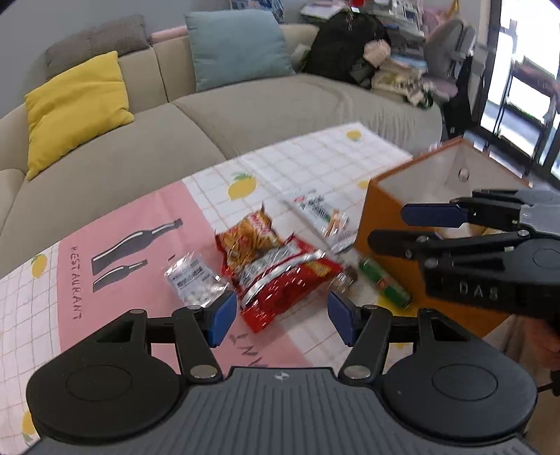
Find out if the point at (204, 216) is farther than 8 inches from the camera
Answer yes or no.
yes
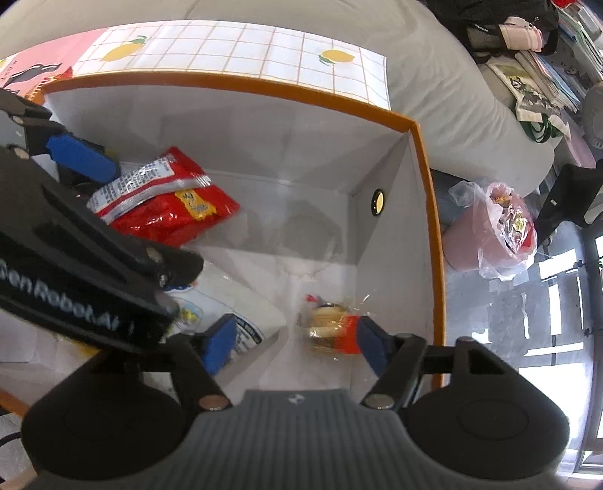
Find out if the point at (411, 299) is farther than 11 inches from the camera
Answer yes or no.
no
